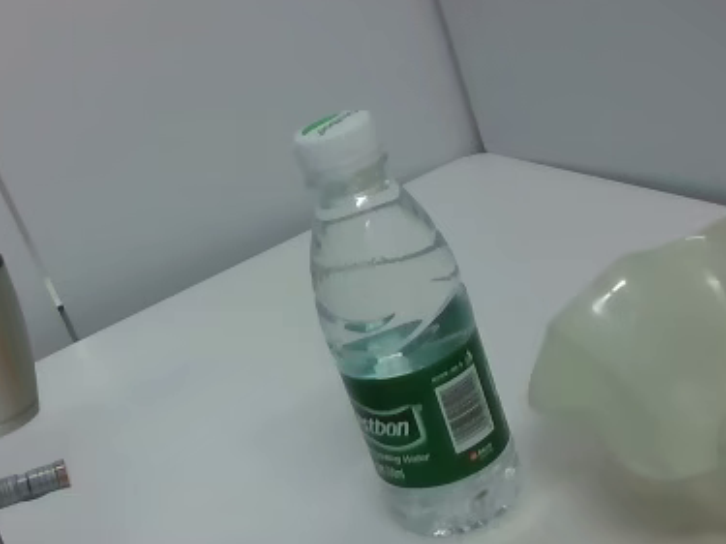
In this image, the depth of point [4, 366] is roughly 320 mm.
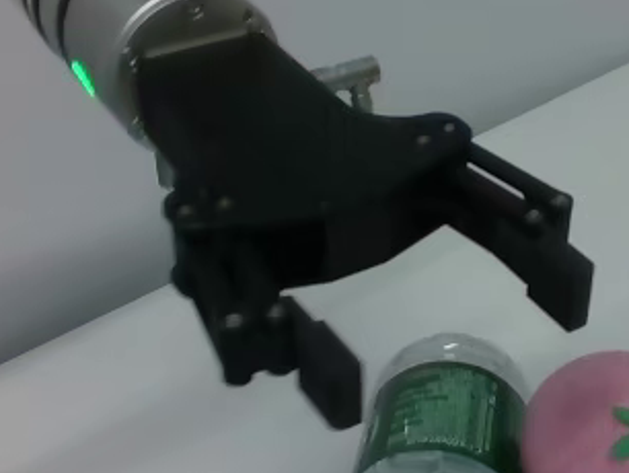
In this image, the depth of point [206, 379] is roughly 648 mm.
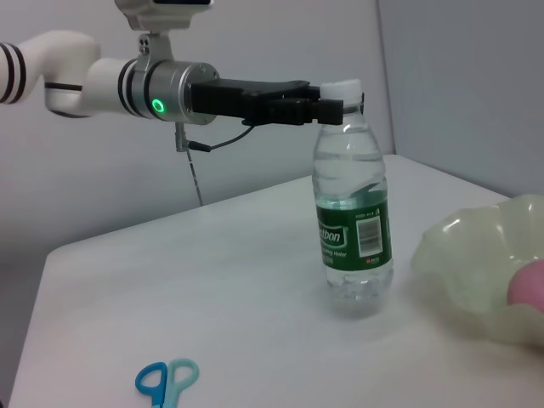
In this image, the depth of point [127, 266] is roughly 683 mm.
